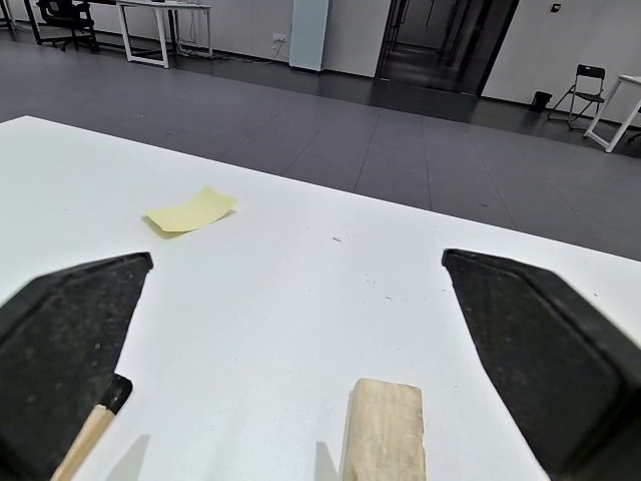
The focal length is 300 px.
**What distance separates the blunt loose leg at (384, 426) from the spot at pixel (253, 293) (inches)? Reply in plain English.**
~5.5 in

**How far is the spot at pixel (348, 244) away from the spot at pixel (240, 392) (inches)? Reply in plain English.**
The distance is about 7.4 in.

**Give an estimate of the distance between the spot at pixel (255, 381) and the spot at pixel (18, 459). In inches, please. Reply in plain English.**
Straight line: 6.0 in.

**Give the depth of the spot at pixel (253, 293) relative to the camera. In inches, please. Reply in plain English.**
It's about 10.0 in away.

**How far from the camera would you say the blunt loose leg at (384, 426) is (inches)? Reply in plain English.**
Somewhere near 6.5 in.

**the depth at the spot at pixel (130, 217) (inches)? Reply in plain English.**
Around 12.6 in.

